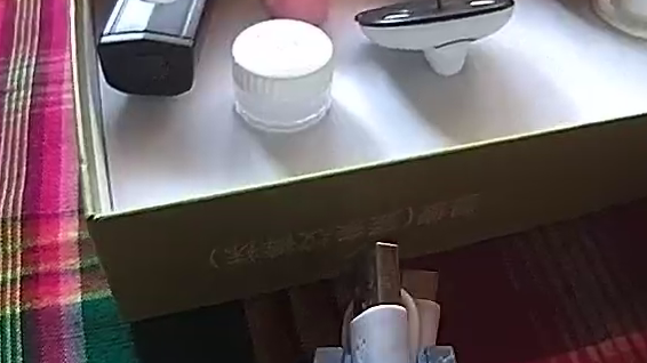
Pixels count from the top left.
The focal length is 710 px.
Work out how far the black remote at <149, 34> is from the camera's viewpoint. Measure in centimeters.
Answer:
17.5 cm
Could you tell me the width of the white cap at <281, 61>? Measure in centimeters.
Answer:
2.5 cm
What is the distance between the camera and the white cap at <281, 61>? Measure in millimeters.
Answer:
178 mm
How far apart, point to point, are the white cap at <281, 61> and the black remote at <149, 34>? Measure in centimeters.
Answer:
3.6 cm
